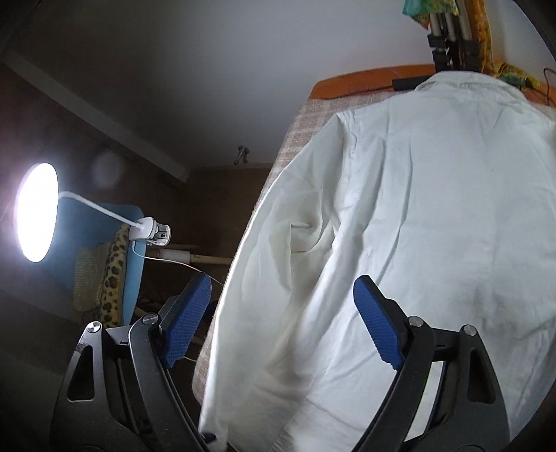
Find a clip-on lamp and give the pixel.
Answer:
(37, 212)

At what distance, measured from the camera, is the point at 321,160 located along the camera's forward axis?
0.819 ft

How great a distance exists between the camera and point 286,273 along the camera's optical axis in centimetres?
22.1

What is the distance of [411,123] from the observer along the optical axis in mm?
200

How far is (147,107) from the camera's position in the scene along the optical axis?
27.89 inches

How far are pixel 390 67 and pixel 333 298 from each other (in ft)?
1.257

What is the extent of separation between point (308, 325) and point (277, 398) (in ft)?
0.326

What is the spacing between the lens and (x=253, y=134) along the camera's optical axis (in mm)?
713

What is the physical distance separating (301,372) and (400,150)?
257 millimetres

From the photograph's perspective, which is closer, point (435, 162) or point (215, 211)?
point (435, 162)

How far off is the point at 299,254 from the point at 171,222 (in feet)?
4.211

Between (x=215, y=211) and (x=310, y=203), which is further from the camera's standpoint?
(x=215, y=211)

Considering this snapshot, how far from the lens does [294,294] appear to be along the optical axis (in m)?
0.220

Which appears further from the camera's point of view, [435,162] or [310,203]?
[310,203]

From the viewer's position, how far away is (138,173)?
3.600 feet

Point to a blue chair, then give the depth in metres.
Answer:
(133, 276), 0.421 metres

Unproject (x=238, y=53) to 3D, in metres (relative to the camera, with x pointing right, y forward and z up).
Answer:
(-0.092, 0.370, 0.373)

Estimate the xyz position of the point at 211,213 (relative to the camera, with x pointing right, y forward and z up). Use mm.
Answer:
(-348, 1063, 31)

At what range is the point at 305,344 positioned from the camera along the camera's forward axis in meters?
0.184

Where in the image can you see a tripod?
(448, 38)
